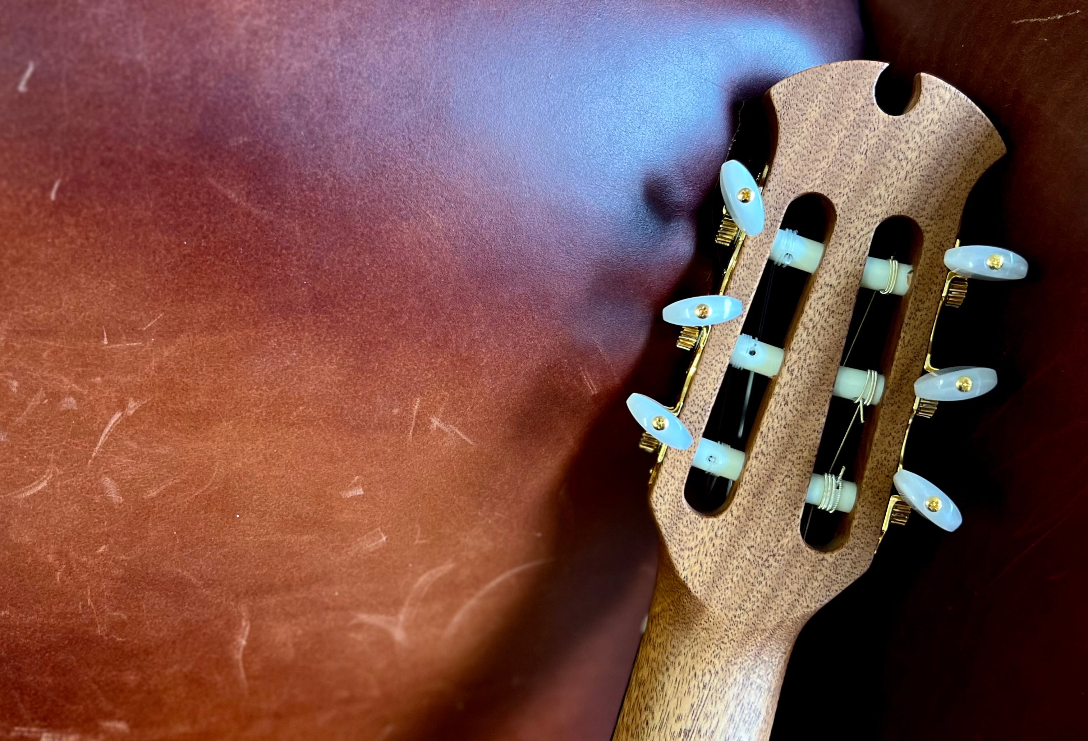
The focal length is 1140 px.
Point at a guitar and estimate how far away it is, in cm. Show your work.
Location: (777, 475)
Endpoints: (690, 736), (918, 77)
Span in the image = √((918 − 690)² + (736 − 77)²) = 697 px
Actual span ≈ 21.1 cm
Depth = focal length × actual span / span in the image = 1140 × 21.1 / 697 = 34.5 cm
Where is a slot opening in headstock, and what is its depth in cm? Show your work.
Location: (865, 357)
Endpoints: (816, 546), (901, 216)
Span in the image = √((901 − 816)² + (546 − 216)²) = 341 px
Actual span ≈ 10.9 cm
Depth = focal length × actual span / span in the image = 1140 × 10.9 / 341 = 36.4 cm
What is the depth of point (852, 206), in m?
0.342
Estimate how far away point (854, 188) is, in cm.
34.2
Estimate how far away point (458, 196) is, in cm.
34.6
